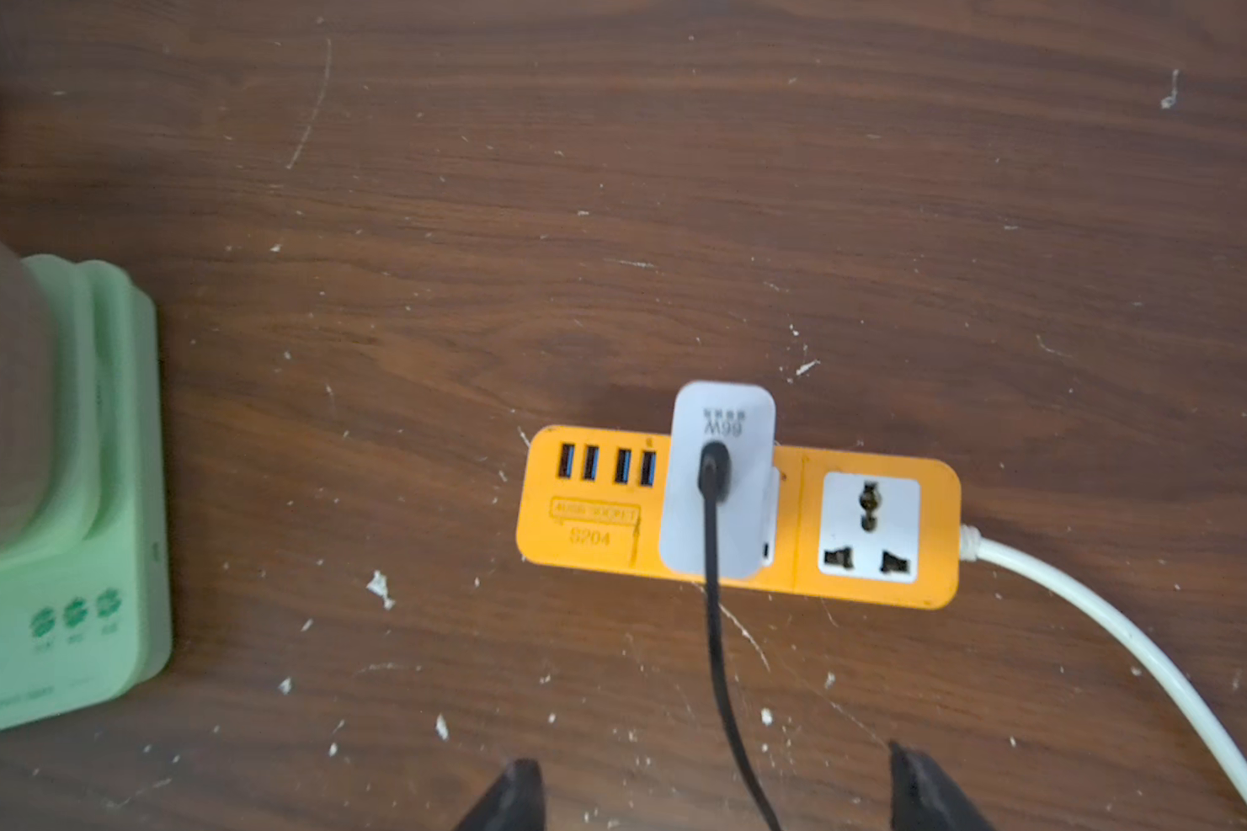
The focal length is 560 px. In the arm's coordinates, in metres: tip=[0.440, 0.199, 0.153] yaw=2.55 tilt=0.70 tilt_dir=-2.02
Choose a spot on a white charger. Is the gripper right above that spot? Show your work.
White charger: at (744, 521)
Going straight down, the gripper lands at: (743, 688)
Error right in the image ≈ 0.004 m
Error up in the image ≈ 0.050 m
Image right, in the arm's axes = (cos(yaw), sin(yaw)) = (cos(2.55), sin(2.55)) = (-0.830, 0.558)
Image up, in the arm's axes = (-sin(yaw), cos(yaw)) = (-0.558, -0.830)
Move = error right * image right + error up * image up = 0.004 * (-0.830, 0.558) + 0.050 * (-0.558, -0.830) = (-0.031, -0.039) m
New position = tip + move = (0.440, 0.199) + (-0.031, -0.039) = (0.409, 0.160) m
Length of the move = sqrt((-0.031)^2 + (-0.039)^2) = 0.050 m
Lined up (within 0.02 m)? 0.050 >= 0.02, so no
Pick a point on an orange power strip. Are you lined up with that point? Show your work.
Orange power strip: at (583, 523)
Going straight down, the gripper lands at: (743, 688)
Error right in the image ≈ -0.057 m
Error up in the image ≈ 0.057 m
Image right, in the arm's axes = (cos(yaw), sin(yaw)) = (cos(2.55), sin(2.55)) = (-0.830, 0.558)
Image up, in the arm's axes = (-sin(yaw), cos(yaw)) = (-0.558, -0.830)
Move = error right * image right + error up * image up = -0.057 * (-0.830, 0.558) + 0.057 * (-0.558, -0.830) = (0.016, -0.079) m
New position = tip + move = (0.440, 0.199) + (0.016, -0.079) = (0.456, 0.120) m
Length of the move = sqrt(0.016^2 + (-0.079)^2) = 0.081 m
Lined up (within 0.02 m)? 0.081 >= 0.02, so no
